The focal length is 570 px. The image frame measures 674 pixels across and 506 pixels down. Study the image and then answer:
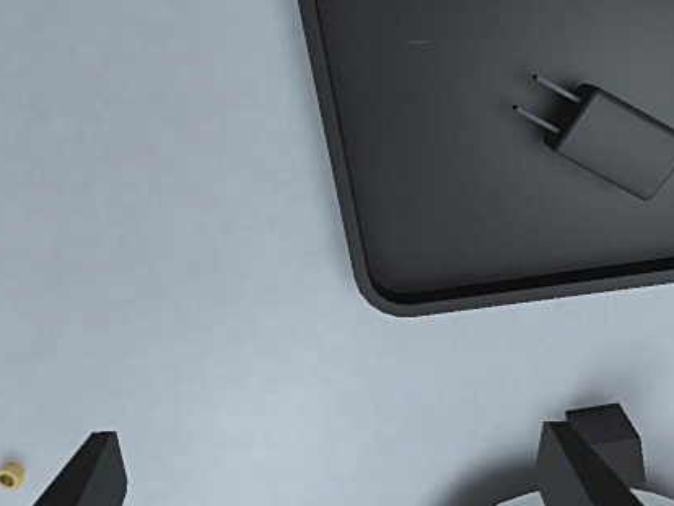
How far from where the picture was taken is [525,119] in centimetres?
22.7

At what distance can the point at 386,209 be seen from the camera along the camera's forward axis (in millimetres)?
246

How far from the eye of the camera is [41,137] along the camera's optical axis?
0.248 meters

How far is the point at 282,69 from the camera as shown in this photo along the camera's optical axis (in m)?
0.230

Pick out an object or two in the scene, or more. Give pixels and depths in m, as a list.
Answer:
- tray (474,56): 0.220 m
- nut (10,475): 0.316 m
- plug (614,140): 0.209 m
- block (611,440): 0.256 m

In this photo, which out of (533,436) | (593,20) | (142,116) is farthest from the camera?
(533,436)

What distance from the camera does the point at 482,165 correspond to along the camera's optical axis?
0.235 metres

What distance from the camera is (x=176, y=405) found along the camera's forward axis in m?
0.297

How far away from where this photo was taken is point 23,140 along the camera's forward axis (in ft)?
0.818

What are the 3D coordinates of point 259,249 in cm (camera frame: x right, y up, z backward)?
(-3.5, 0.2, -26.1)

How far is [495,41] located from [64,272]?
0.220 meters

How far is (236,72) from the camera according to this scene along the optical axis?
0.760ft

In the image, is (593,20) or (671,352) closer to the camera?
(593,20)

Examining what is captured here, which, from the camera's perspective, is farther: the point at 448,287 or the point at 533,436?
the point at 533,436

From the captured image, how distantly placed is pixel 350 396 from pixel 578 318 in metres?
0.113

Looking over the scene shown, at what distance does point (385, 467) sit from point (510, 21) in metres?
0.220

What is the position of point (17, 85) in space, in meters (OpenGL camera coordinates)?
(-0.138, 0.072, -0.240)

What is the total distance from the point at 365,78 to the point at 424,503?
220 mm
